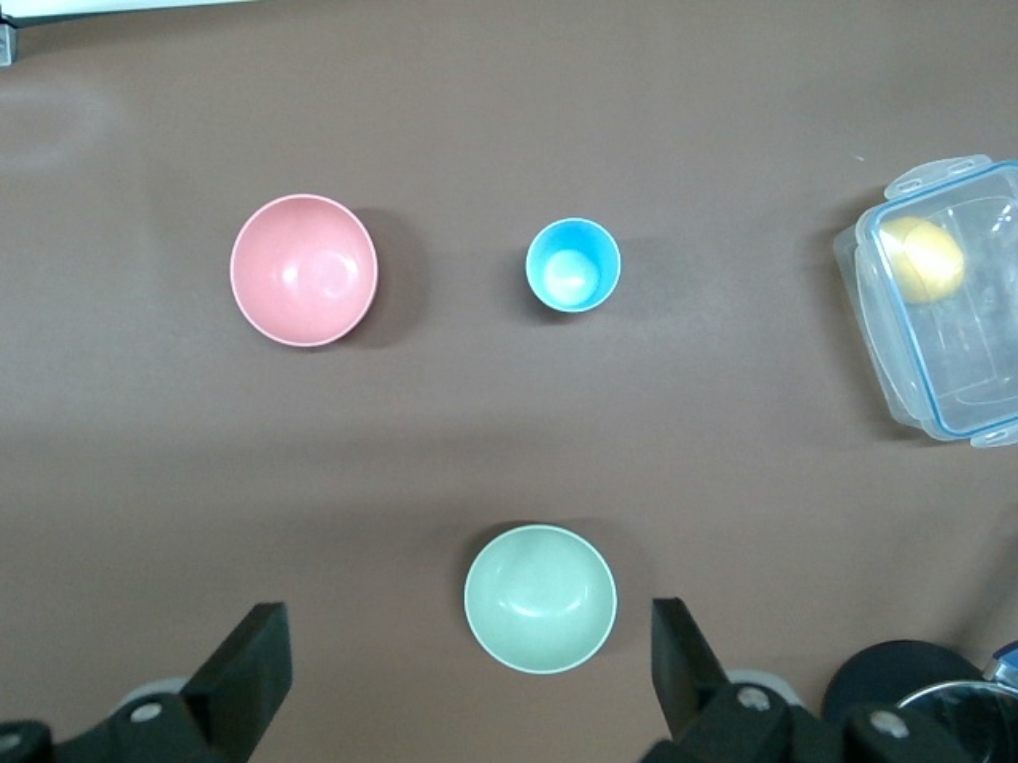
Ignore everything else; how wide is the blue bowl at pixel (575,261) (mm)? Just the number.
80
The green bowl at pixel (538,595) — how wide is it in reality (mm)? Just the number.
140
If I drew a straight line from the blue bowl at pixel (575,261) to the green bowl at pixel (538,595), how long would it be (mm)? Just the number.
318
